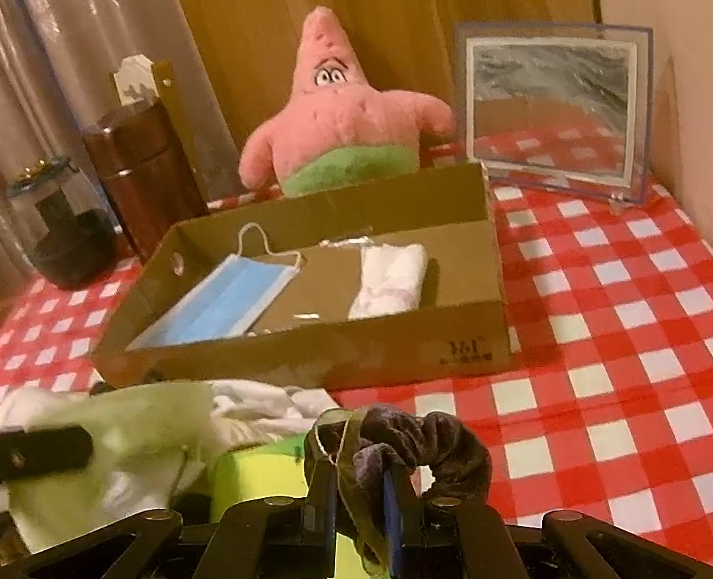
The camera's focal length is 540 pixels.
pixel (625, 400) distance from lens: 0.328 m
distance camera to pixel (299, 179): 0.582 m
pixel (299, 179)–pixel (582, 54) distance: 0.320 m
